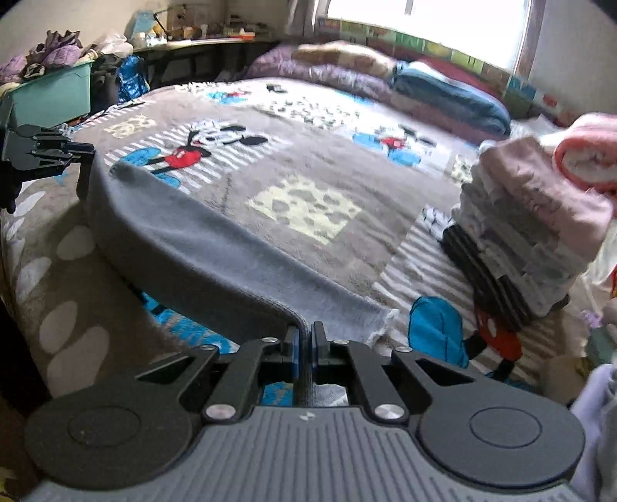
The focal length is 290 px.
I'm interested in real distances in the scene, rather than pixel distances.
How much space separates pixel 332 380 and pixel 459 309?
0.922 ft

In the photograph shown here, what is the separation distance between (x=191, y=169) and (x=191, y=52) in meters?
1.896

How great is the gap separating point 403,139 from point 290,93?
0.507 meters

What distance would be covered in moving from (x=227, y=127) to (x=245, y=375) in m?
0.668

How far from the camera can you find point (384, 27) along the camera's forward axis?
117.6cm

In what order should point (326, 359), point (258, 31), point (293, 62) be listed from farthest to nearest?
point (258, 31)
point (293, 62)
point (326, 359)

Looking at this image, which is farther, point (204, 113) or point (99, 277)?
point (204, 113)

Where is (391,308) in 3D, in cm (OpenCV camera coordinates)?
(9.1, 5.1, 29.3)

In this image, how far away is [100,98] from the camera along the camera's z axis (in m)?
0.968

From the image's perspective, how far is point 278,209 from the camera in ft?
1.322

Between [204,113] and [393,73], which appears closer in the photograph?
[204,113]

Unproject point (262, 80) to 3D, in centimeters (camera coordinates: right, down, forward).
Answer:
(-20.1, -84.2, 114.1)

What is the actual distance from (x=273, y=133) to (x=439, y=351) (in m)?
0.561

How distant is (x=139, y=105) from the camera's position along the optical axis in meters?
0.741

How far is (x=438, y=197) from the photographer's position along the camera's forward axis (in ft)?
1.659

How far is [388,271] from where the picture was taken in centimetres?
34.0

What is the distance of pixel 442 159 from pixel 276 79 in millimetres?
923

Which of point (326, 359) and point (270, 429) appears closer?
point (270, 429)

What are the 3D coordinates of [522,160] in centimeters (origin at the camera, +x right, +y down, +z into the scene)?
(29.9, -13.8, 29.4)

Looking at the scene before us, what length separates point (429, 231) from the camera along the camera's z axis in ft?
1.364

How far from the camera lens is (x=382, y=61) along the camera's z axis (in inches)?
42.92

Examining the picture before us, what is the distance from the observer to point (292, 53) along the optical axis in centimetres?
128.5

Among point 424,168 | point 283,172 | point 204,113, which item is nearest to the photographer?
point 283,172
